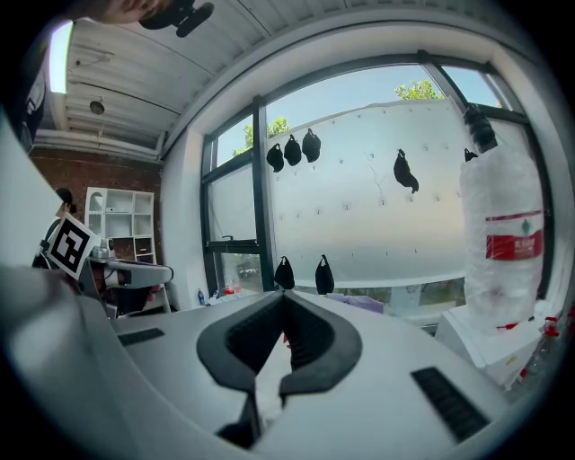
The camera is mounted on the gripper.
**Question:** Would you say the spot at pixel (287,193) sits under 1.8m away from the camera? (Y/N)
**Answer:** Y

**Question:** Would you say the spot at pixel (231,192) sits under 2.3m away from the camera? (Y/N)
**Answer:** Y

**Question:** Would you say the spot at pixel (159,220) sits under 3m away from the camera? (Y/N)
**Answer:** Y

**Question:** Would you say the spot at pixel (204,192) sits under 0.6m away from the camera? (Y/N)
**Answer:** N

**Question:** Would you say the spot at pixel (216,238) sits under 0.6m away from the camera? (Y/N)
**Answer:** N

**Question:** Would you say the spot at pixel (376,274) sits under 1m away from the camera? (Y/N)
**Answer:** Y

